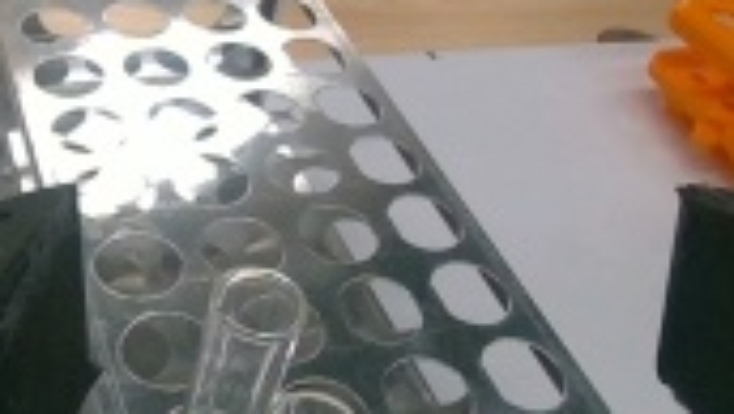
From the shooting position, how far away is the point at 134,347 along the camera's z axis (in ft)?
0.584

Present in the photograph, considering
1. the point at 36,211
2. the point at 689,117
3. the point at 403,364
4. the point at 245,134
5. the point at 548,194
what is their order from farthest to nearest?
the point at 689,117 > the point at 548,194 > the point at 245,134 > the point at 403,364 > the point at 36,211

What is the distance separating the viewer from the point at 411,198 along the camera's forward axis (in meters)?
0.233

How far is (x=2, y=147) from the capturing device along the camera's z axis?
270 mm

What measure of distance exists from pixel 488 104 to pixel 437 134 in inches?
1.45

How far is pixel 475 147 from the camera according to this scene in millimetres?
385

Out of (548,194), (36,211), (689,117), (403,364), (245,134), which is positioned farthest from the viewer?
(689,117)

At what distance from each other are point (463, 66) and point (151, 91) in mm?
216

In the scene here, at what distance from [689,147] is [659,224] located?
62mm

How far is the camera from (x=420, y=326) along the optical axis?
0.201 meters

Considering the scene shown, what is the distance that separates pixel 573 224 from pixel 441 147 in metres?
0.060

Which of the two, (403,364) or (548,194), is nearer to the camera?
(403,364)

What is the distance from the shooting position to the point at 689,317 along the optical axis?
0.101 metres

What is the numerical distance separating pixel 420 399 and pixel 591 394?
3.8cm

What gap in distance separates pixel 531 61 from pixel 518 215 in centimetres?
11.4

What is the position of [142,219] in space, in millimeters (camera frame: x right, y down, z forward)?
(-50, 3, 204)

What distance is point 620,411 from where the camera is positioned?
0.973 ft

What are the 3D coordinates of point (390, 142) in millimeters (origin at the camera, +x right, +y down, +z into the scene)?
(6, -17, 248)

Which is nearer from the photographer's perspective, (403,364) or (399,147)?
(403,364)

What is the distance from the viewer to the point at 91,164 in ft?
0.703

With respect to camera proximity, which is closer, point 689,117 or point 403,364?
point 403,364

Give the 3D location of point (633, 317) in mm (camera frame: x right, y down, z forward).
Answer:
(92, 39, 331)

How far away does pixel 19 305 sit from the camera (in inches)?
3.02
